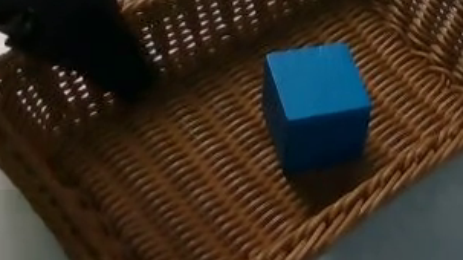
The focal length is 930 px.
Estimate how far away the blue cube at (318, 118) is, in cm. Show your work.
Physical size ≈ 7.2 cm
Endpoints: (307, 47), (326, 166)
Apparent size = sqrt((326 - 307)^2 + (166 - 47)^2) = 121 px
Distance = focal length * physical size / apparent size = 930 * 7.2 / 121 = 55.3 cm
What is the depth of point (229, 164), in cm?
55.0
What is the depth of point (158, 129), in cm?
56.1
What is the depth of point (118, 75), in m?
0.53
